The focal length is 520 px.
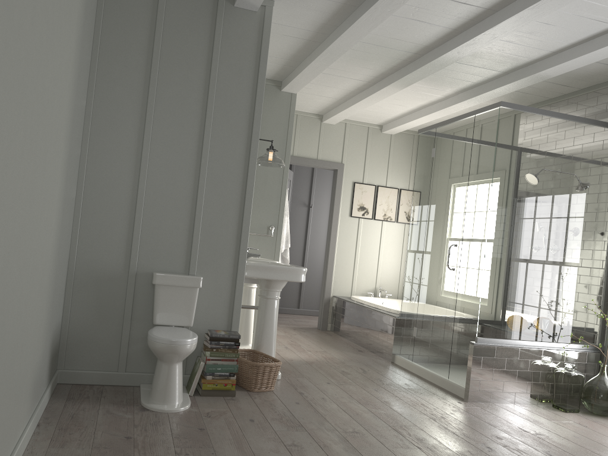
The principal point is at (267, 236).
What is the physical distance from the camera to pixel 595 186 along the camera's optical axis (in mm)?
4368

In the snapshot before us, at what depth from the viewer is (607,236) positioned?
440 centimetres

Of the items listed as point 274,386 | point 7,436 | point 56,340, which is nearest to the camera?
point 7,436

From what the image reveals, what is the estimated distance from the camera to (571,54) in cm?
399

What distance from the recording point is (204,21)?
143 inches

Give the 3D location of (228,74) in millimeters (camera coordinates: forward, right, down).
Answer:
(3679, -272, -1134)

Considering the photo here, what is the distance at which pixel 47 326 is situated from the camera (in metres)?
2.78

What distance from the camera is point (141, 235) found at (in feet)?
11.6

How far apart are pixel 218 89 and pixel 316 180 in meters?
4.65

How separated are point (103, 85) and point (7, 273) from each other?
82.2 inches

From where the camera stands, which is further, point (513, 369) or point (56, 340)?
point (513, 369)

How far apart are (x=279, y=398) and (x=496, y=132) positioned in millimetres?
2642

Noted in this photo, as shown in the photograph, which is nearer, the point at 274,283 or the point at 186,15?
the point at 186,15

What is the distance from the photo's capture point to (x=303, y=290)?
8141 mm

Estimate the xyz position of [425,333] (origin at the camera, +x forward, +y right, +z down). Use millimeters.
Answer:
(4803, 1446, 889)

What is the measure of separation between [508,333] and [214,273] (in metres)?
2.40

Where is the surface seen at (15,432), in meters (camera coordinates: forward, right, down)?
(2.19, -1.05, 0.82)

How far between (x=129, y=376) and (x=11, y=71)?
97.6 inches

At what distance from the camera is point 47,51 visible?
1.98 m

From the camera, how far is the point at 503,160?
163 inches

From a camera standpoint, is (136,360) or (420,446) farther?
(136,360)

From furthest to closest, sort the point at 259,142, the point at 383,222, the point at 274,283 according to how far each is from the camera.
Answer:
1. the point at 383,222
2. the point at 259,142
3. the point at 274,283

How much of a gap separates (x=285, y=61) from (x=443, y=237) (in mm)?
2185
